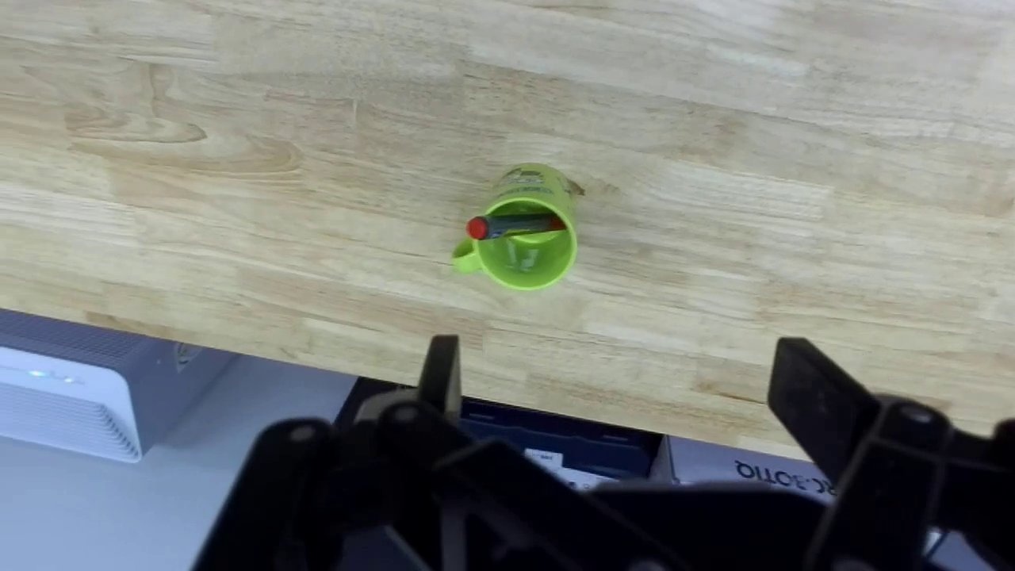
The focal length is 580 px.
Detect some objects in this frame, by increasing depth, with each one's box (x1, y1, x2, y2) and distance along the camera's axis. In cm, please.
- marker with red cap: [466, 213, 566, 240], 45.3 cm
- green mug: [452, 163, 577, 290], 53.5 cm

